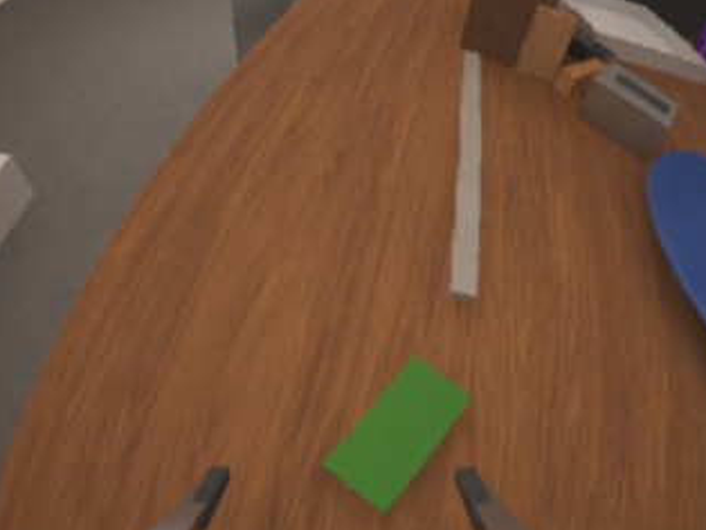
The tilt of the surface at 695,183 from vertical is 66 deg.
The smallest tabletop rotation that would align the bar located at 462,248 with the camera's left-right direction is 79 deg.
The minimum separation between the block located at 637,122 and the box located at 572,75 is 0.4 inches.
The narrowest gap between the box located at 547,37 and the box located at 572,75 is 0.3 inches.
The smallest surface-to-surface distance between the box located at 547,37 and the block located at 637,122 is 1.6 inches.
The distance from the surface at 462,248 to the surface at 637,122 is 8.7 inches.
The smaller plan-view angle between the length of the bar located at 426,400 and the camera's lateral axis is 50 deg.
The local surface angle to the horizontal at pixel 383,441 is 0 deg.
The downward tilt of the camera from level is 56 deg.
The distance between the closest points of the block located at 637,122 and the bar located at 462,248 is 3.7 inches.
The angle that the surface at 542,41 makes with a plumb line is 0 deg.
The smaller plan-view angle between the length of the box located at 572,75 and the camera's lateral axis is 36 deg.
